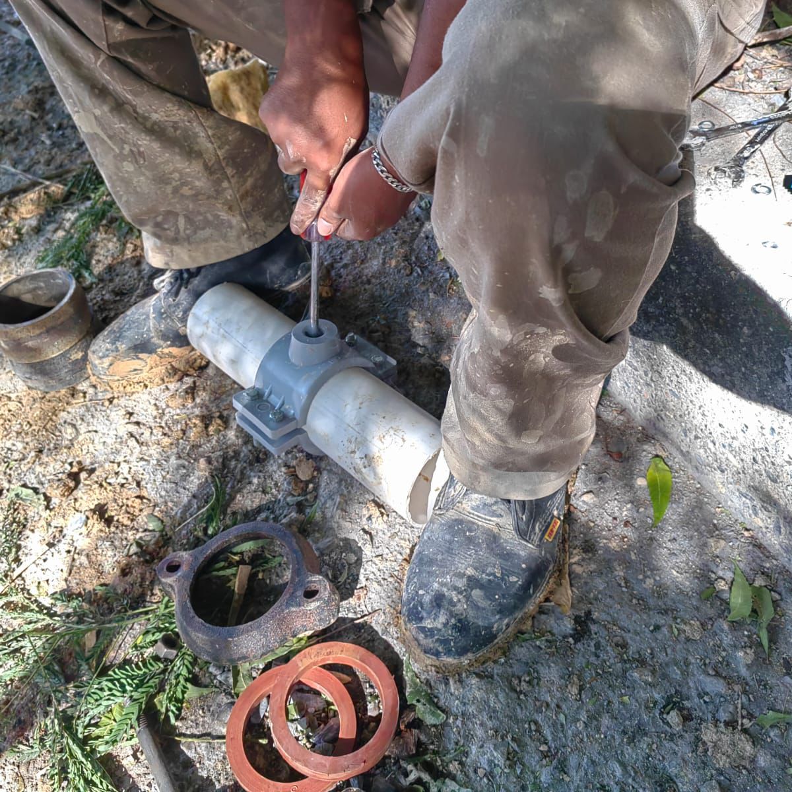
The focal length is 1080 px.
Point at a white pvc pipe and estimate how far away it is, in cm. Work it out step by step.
Location: (336, 407)
Endpoints: (198, 300), (439, 490)
Apparent span = sqrt((439 - 198)**2 + (490 - 300)**2) = 307 px
Real span ~ 25.9 cm
Distance = focal length * real span / apparent span = 1080 * 25.9 / 307 = 91.1 cm
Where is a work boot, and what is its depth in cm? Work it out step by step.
Location: (171, 304)
Endpoints: (91, 373), (301, 242)
Apparent span = sqrt((301 - 91)**2 + (373 - 242)**2) = 248 px
Real span ~ 24.7 cm
Distance = focal length * real span / apparent span = 1080 * 24.7 / 248 = 107.6 cm
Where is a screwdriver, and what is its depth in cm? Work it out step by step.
Location: (315, 270)
Endpoints: (304, 171), (317, 336)
Apparent span = sqrt((317 - 304)**2 + (336 - 171)**2) = 166 px
Real span ~ 14.0 cm
Distance = focal length * real span / apparent span = 1080 * 14.0 / 166 = 91.1 cm
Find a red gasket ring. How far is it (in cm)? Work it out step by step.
Location: (350, 759)
Endpoints: (321, 777), (345, 643)
Apparent span = sqrt((345 - 321)**2 + (777 - 643)**2) = 136 px
Real span ~ 10.2 cm
Distance = focal length * real span / apparent span = 1080 * 10.2 / 136 = 81.0 cm
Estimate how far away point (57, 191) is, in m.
1.303
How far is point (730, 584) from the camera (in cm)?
84.9
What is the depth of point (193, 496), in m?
0.983
